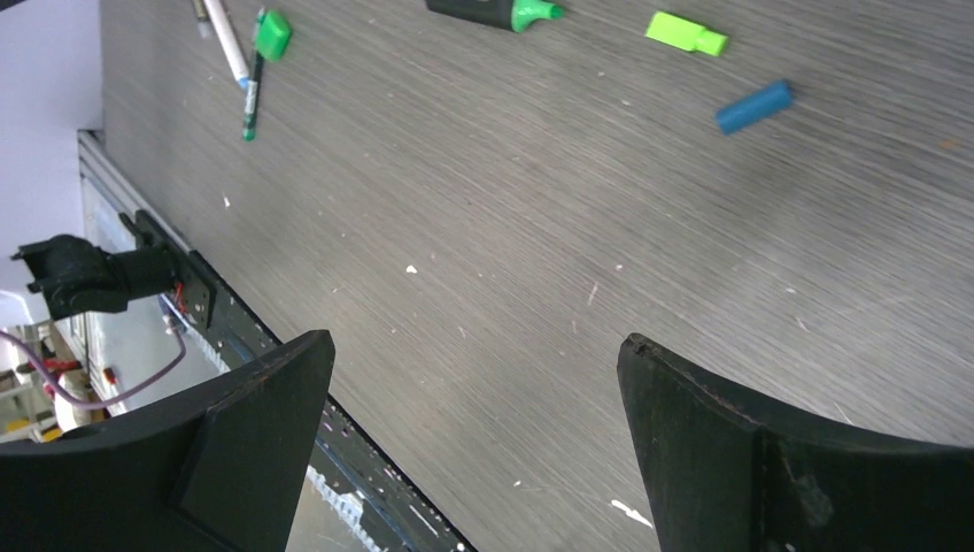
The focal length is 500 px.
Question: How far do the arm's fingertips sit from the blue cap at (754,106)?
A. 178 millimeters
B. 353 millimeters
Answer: A

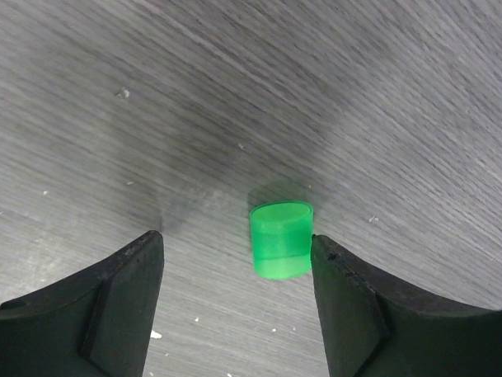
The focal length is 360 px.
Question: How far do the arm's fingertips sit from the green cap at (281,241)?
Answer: 19 millimeters

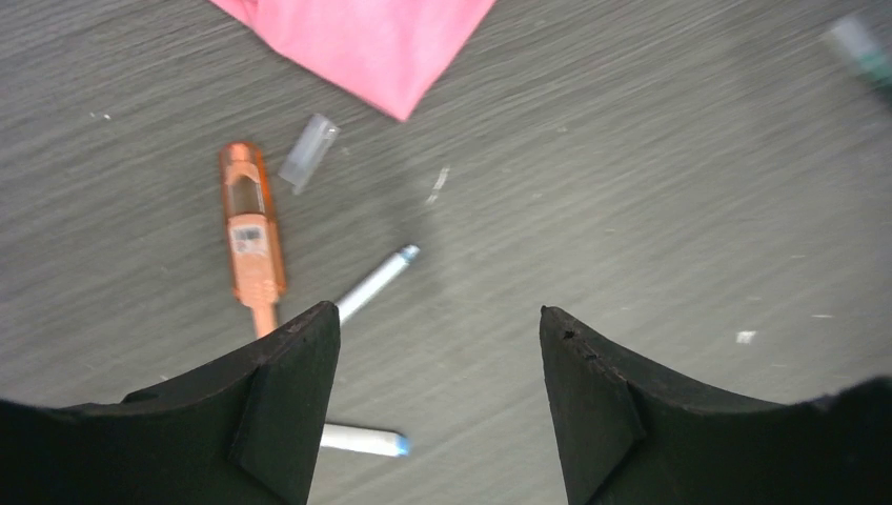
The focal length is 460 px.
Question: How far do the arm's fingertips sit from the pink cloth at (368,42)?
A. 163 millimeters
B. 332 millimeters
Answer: A

